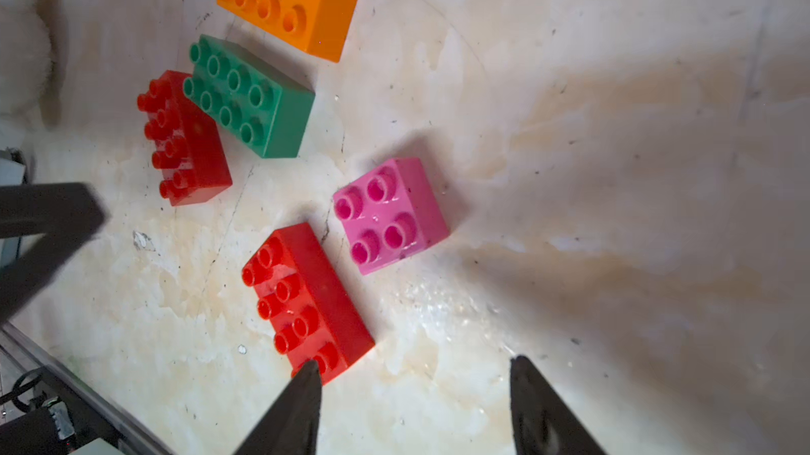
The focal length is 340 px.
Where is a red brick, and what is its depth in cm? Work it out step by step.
Position in the image: (306, 303)
Edge pixels: (266, 239), (341, 374)
Size in the image = sqrt((341 - 266)^2 + (374 - 239)^2) = 154 px
Physical size: about 6.3 cm
Distance = focal length * physical size / size in the image = 340 * 6.3 / 154 = 13.9 cm
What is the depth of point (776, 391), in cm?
9.1
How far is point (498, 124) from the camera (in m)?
0.12
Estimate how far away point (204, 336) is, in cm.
22.6
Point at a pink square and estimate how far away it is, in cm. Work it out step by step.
Position in the image: (390, 214)
Edge pixels: (344, 231), (433, 193)
Size in the image = sqrt((433 - 344)^2 + (231 - 193)^2) = 97 px
Physical size: about 3.7 cm
Distance = focal length * physical size / size in the image = 340 * 3.7 / 97 = 13.0 cm
